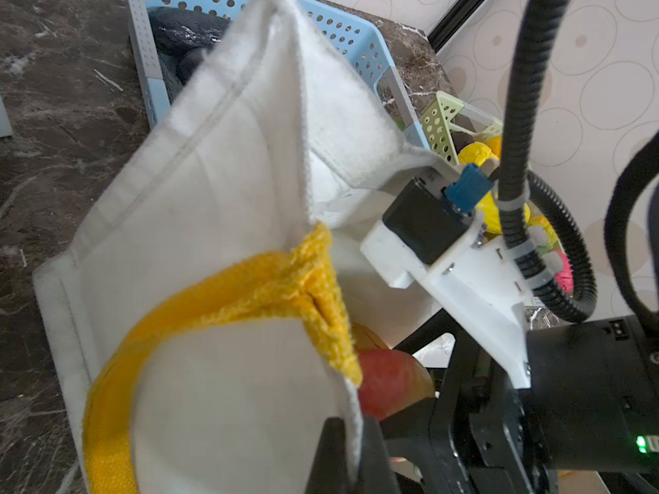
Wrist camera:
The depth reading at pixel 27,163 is 27 centimeters.
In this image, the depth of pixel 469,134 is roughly 55 centimeters.
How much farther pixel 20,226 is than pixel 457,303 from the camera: 11 centimeters.
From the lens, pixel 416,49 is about 69 centimeters away.
